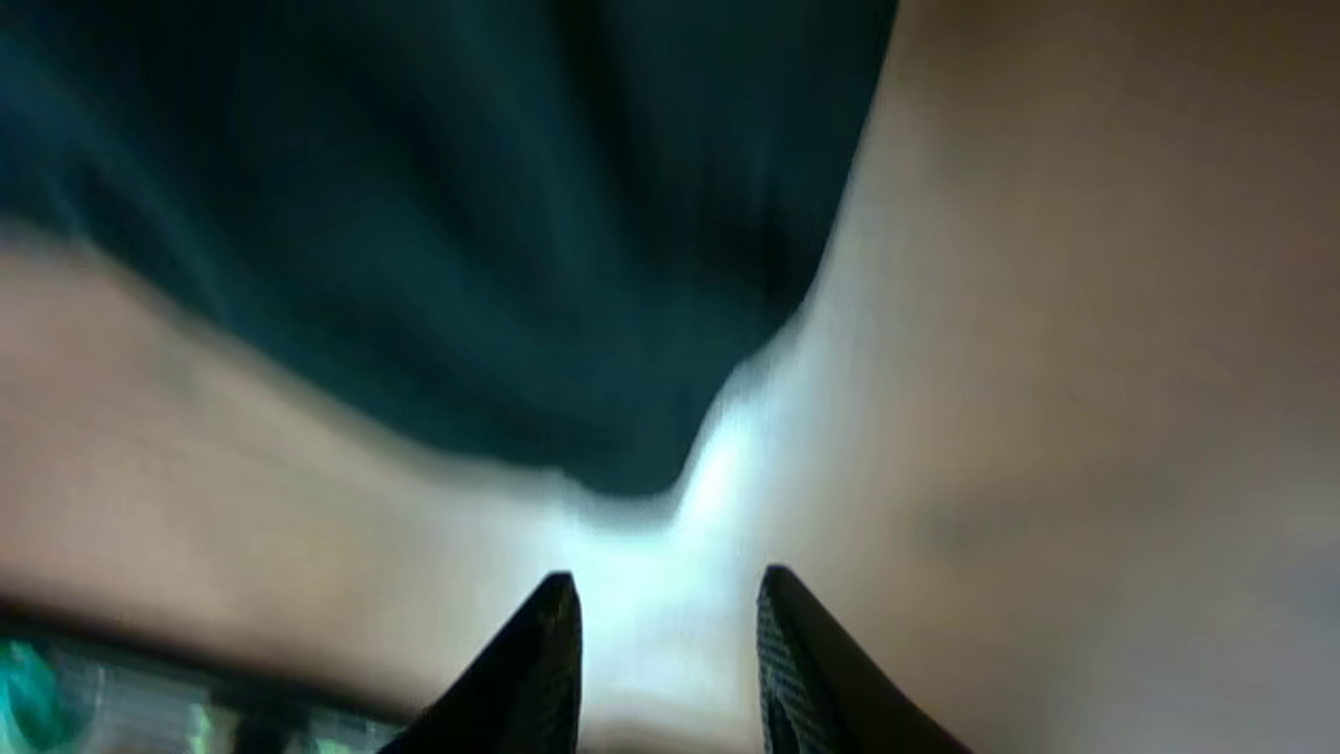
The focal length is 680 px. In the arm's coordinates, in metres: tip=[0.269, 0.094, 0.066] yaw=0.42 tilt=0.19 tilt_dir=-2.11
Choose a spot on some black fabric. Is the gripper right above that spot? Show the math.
Black fabric: pixel (486, 197)
Going straight down, the gripper lands at: (717, 352)
Error right in the image ≈ -0.053 m
Error up in the image ≈ 0.034 m
Image right, in the arm's axes = (cos(yaw), sin(yaw)) = (cos(0.42), sin(0.42)) = (0.913, 0.408)
Image up, in the arm's axes = (-sin(yaw), cos(yaw)) = (-0.408, 0.913)
Move = error right × image right + error up × image up = -0.053 × (0.913, 0.408) + 0.034 × (-0.408, 0.913) = (-0.062, 0.009) m
Goal = tip + move = (0.269, 0.094) + (-0.062, 0.009) = (0.207, 0.103) m
Distance to move = √((-0.062)² + 0.009²) = 0.063 m
Lined up (within 0.02 m)? 0.063 ≥ 0.02, so no
